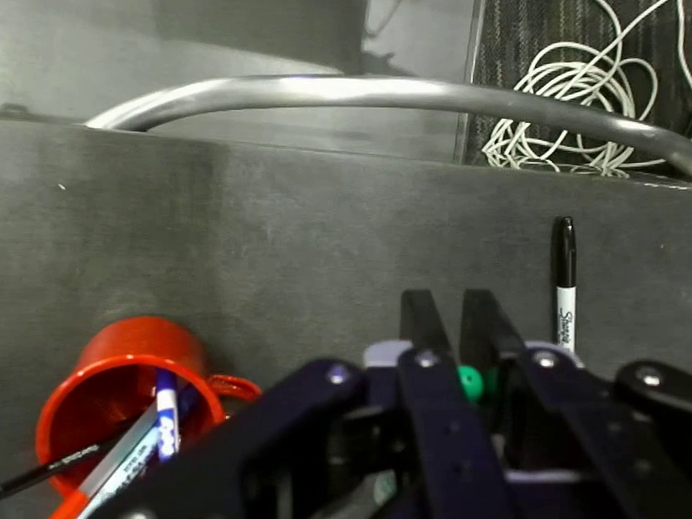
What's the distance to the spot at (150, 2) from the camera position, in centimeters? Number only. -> 111
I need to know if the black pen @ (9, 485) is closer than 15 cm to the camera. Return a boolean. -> false
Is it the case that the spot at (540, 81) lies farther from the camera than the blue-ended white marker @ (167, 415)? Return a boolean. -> true
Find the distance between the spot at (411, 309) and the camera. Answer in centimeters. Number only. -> 16
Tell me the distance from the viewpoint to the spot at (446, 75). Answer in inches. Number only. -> 51
